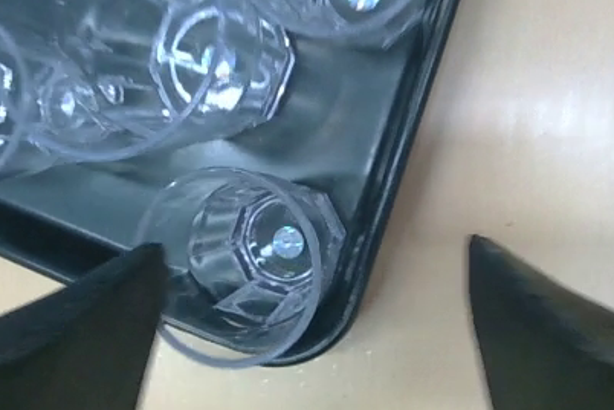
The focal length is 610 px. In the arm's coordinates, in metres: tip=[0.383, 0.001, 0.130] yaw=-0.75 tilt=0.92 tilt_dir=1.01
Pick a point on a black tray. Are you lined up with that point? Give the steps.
Black tray: pixel (341, 133)
Where the gripper would land, going straight down: (374, 232)
Gap right in the image ≈ -0.017 m
Gap up in the image ≈ 0.039 m
Image right, in the arm's axes = (cos(yaw), sin(yaw)) = (cos(-0.75), sin(-0.75)) = (0.732, -0.682)
Image up, in the arm's axes = (-sin(yaw), cos(yaw)) = (0.682, 0.732)
Move = gap right * image right + gap up * image up = -0.017 * (0.732, -0.682) + 0.039 * (0.682, 0.732) = (0.014, 0.040) m
Goal = tip + move = (0.383, 0.001) + (0.014, 0.040) = (0.397, 0.041) m
Length of the move = sqrt(0.014^2 + 0.040^2) = 0.042 m
Lined up (within 0.02 m)? 0.042 >= 0.02, so no
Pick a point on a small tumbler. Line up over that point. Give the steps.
Small tumbler: pixel (252, 240)
Where the gripper would land, going straight down: (374, 232)
Gap right in the image ≈ -0.058 m
Gap up in the image ≈ -0.006 m
Image right, in the arm's axes = (cos(yaw), sin(yaw)) = (cos(-0.75), sin(-0.75)) = (0.732, -0.682)
Image up, in the arm's axes = (-sin(yaw), cos(yaw)) = (0.682, 0.732)
Move = gap right * image right + gap up * image up = -0.058 * (0.732, -0.682) + (-0.006) * (0.682, 0.732) = (-0.047, 0.035) m
Goal = tip + move = (0.383, 0.001) + (-0.047, 0.035) = (0.336, 0.036) m
Length of the move = sqrt((-0.047)^2 + 0.035^2) = 0.059 m
Lined up before moving (within 0.02 m)? 0.059 >= 0.02, so no
